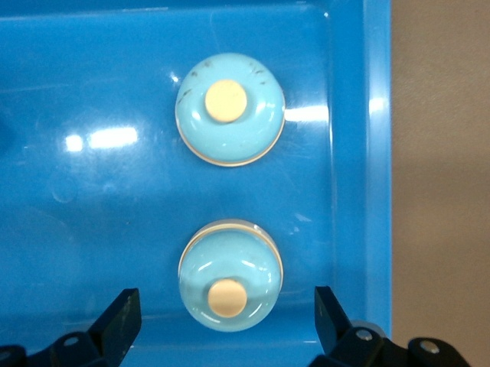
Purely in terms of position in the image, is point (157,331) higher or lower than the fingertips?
lower

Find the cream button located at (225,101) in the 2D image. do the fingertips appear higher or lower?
lower

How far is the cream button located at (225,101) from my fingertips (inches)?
4.0

